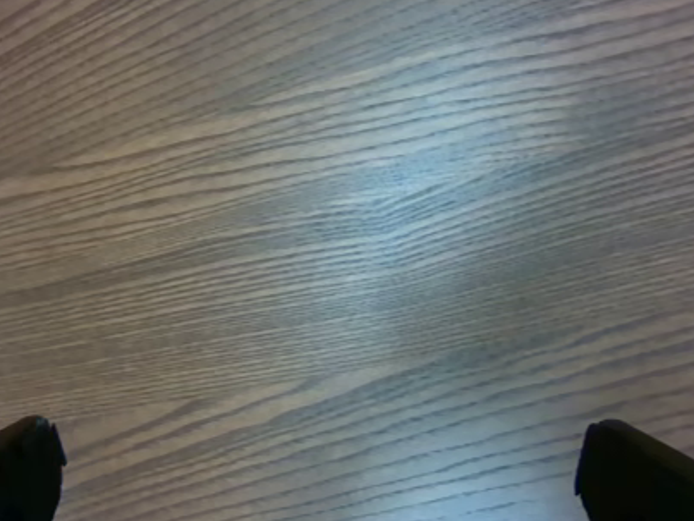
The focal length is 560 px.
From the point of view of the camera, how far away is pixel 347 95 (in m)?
0.312

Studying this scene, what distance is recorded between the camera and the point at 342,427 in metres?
0.322

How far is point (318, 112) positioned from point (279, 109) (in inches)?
0.93

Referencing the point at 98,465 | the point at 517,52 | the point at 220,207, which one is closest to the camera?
the point at 517,52

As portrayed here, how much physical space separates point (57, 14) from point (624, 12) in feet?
1.090

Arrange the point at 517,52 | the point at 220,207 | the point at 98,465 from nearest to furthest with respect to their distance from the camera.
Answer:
the point at 517,52
the point at 220,207
the point at 98,465

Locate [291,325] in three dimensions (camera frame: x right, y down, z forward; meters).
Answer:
(-0.033, 0.038, 0.325)

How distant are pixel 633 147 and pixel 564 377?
0.124 metres

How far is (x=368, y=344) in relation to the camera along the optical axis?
31.7 cm

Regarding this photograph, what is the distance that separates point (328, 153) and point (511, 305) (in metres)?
0.130

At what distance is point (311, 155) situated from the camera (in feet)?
1.040

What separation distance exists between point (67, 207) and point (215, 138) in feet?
0.358

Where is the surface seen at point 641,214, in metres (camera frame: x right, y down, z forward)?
(0.150, -0.024, 0.289)

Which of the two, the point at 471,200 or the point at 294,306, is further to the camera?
the point at 294,306

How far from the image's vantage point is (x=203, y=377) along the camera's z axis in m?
0.336

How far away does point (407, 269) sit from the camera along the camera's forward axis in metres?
0.311

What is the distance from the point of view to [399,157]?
0.309 metres

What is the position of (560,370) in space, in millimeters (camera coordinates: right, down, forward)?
(112, 58, 300)

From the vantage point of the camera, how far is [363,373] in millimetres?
319

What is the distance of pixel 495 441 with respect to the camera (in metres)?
0.308

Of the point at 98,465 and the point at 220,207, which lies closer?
the point at 220,207

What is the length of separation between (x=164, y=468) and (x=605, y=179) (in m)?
0.305

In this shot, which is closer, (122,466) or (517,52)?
(517,52)
